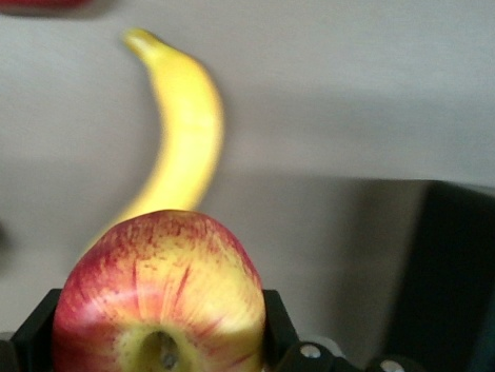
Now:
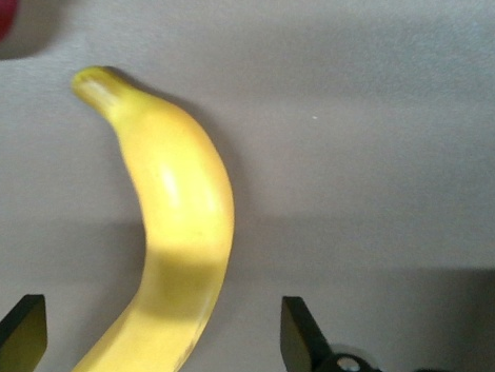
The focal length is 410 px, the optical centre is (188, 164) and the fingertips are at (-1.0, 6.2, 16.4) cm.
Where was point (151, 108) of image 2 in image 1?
[175, 54]
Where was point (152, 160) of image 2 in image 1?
[175, 84]
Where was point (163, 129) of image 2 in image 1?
[183, 67]
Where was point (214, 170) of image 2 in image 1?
[212, 98]
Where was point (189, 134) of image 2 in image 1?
[198, 72]
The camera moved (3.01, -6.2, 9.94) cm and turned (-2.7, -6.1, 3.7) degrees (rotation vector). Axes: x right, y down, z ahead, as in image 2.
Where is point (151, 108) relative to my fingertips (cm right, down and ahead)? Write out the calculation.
Match in image 1: (175, 54)
Lens distortion: small
Corrected for the turn = (175, 54) rotated by (2.7, 6.1, -3.7) degrees = (211, 33)
Shift in y = 33 − 108 = -75 px
Pixels from centre = 33 − 164 = -131 px
Depth = (focal length × move down − pixels from centre × move ahead) / shift = (410 × (-6.2) − (-131) × 9.94) / (-75) = (-2542 − (-1302.14)) / (-75) = -1239.86 / (-75) = 16.5 cm
Right of the camera = (x − centre x) × depth / focal length = (151 − 188) × 16.5 / 410 = -1.5 cm
Down from the camera = (y − centre y) × depth / focal length = (108 − 164) × 16.5 / 410 = -2.3 cm
From the fingertips = (right, down, depth) − fingertips = (-1.5, -2.3, 16.5) − (-1.0, 6.2, 16.4) = (-0.5, -8.5, 0.1) cm
Would the fingertips close on that exact spot? no
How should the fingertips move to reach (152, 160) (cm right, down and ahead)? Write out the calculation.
Match in image 1: (175, 84)
Lens distortion: small
Corrected for the turn = (175, 84) rotated by (2.7, 6.1, -3.7) degrees = (213, 63)
Shift in y = 63 − 160 = -97 px
Pixels from centre = 63 − 164 = -101 px
Depth = (focal length × move down − pixels from centre × move ahead) / shift = (410 × (-6.2) − (-101) × 9.94) / (-97) = (-2542 − (-1003.94)) / (-97) = -1538.06 / (-97) = 15.9 cm
Right of the camera = (x − centre x) × depth / focal length = (152 − 188) × 15.9 / 410 = -1.4 cm
Down from the camera = (y − centre y) × depth / focal length = (160 − 164) × 15.9 / 410 = -0.2 cm
From the fingertips = (right, down, depth) − fingertips = (-1.4, -0.2, 15.9) − (-1.0, 6.2, 16.4) = (-0.4, -6.4, -0.5) cm
Would the fingertips close on that exact spot? no
